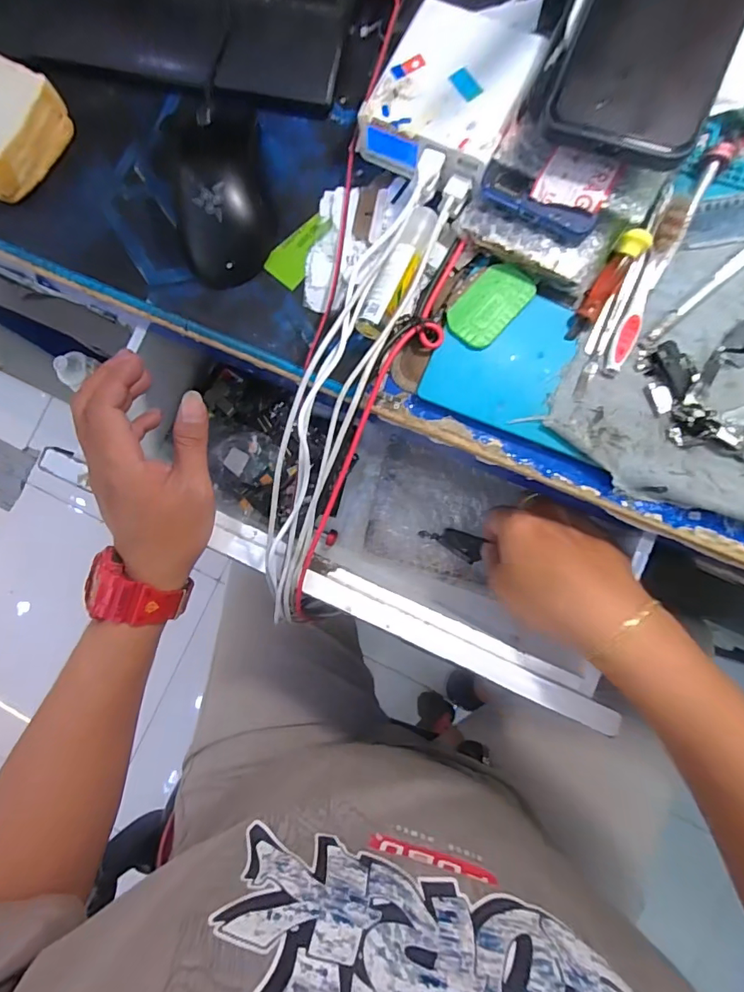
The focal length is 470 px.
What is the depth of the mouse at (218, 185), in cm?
32.4
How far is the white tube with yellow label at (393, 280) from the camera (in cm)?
30.6
